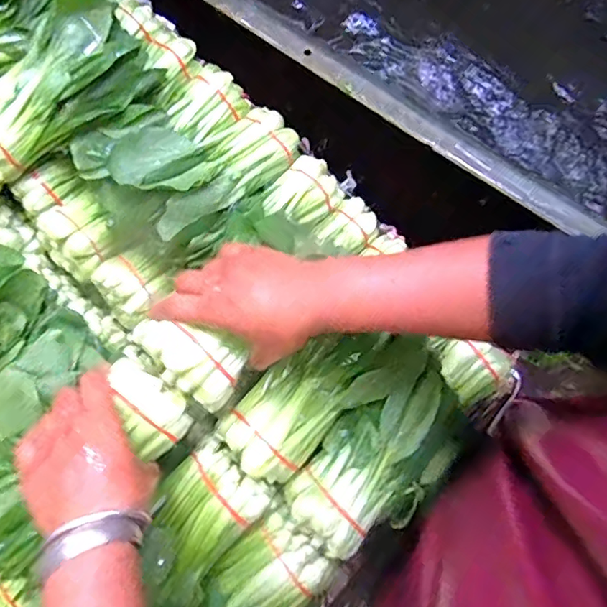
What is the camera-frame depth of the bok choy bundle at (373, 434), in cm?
48.5
